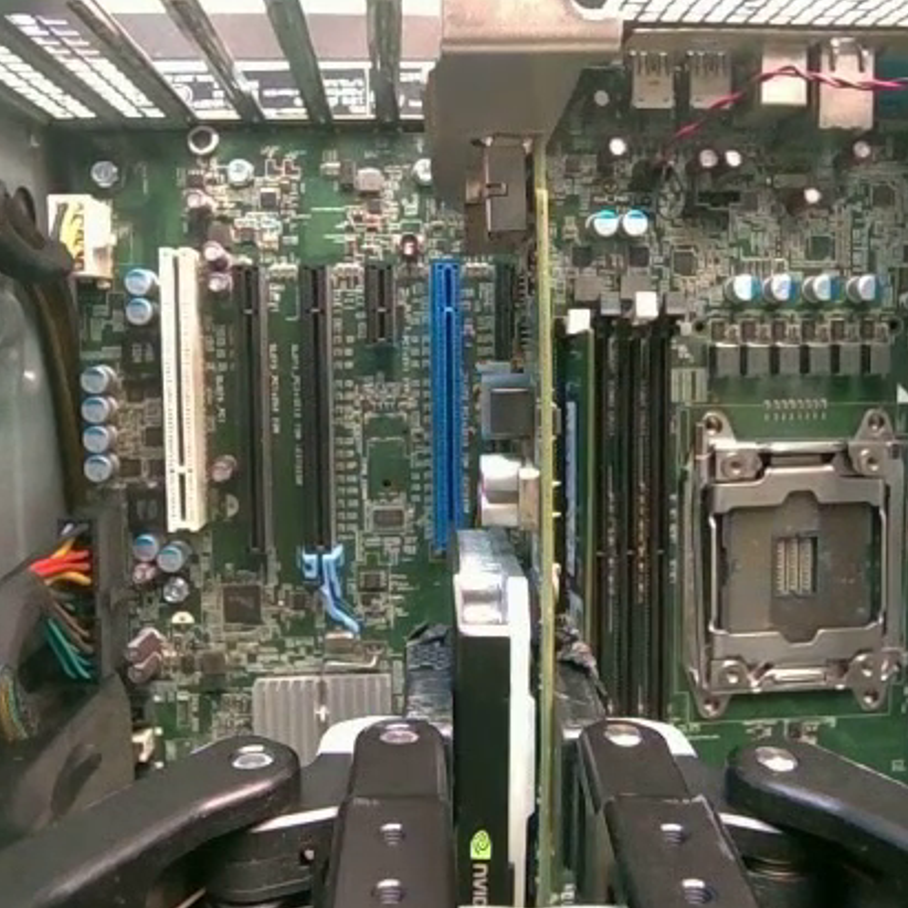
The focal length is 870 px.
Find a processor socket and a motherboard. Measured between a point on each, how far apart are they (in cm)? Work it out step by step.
Processor socket: pixel (796, 524), depth ≈ 28.8 cm
Motherboard: pixel (796, 301), depth ≈ 28.5 cm
Difference in the image plane ≈ 7.4 cm
Depth difference = 28.8 − 28.5 = 0.3 cm
Distance = √(difference in the image plane² + depth difference²) = √(7.4² + 0.3²) = 7.4 cm
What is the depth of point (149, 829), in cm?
8.6
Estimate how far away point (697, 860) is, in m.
0.08
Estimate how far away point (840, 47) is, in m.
0.25
